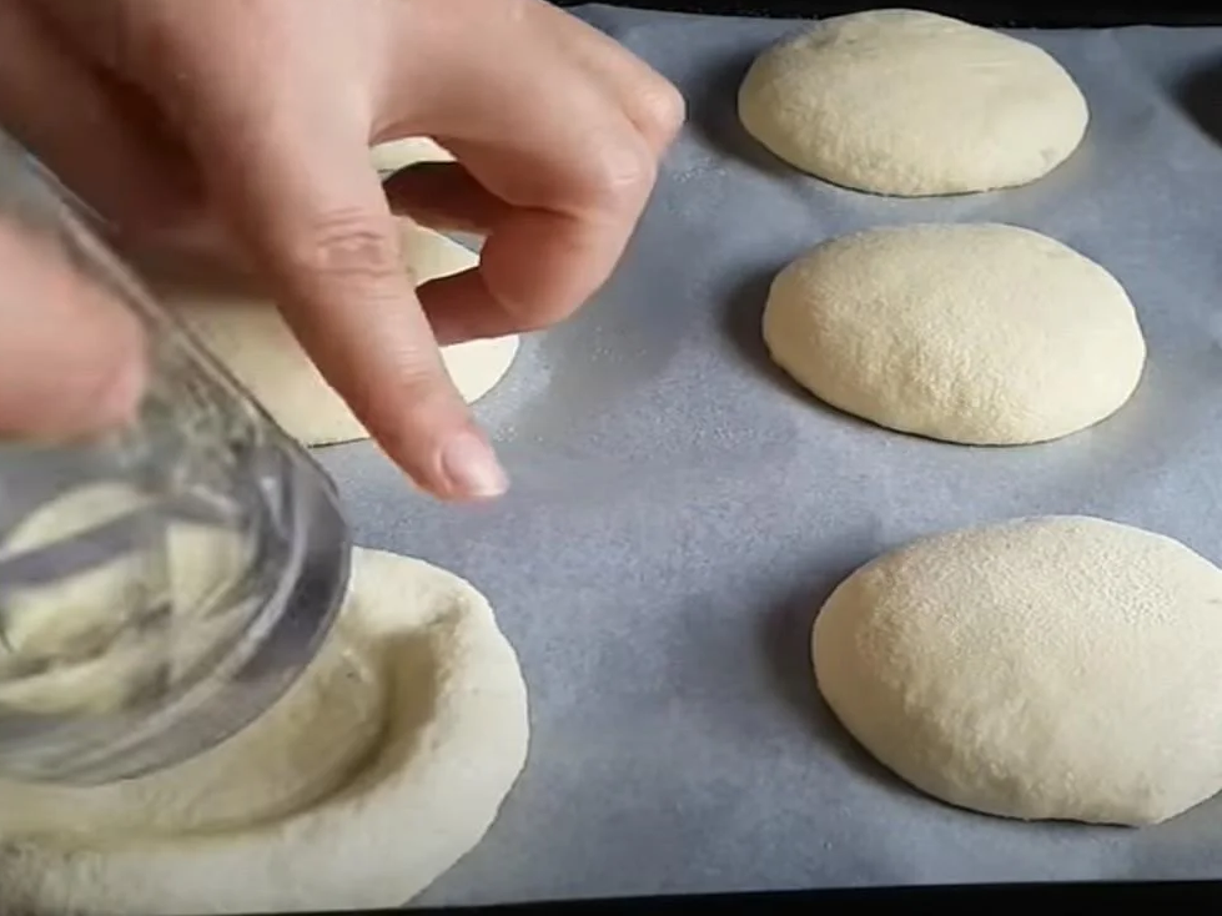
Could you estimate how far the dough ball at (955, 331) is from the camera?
Roughly 65.2 cm from the viewpoint.
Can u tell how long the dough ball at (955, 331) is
Best guess, 8.3 cm.
